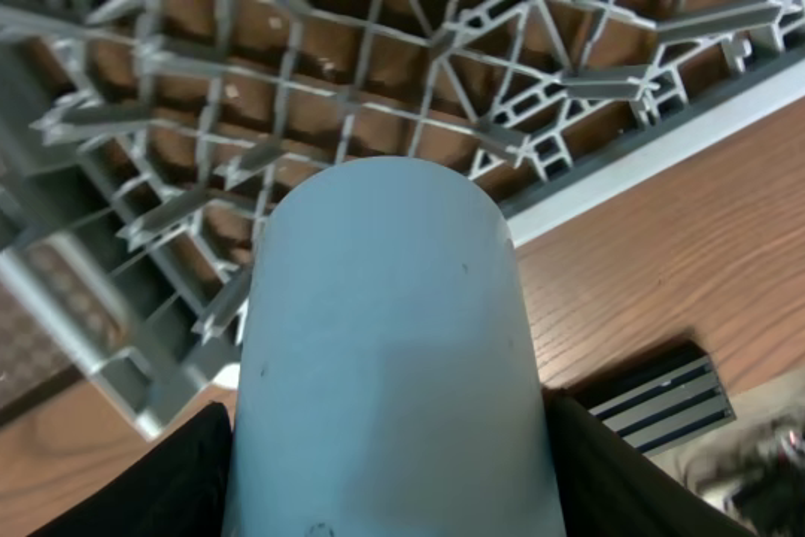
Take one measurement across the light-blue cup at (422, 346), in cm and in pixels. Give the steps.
Physical span ≈ 5.7 cm
Endpoints: (243, 346), (532, 346)
Span in pixels = 532 − 243 = 289 px
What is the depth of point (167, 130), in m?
0.28
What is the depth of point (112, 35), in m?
0.26
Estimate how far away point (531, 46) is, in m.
0.26
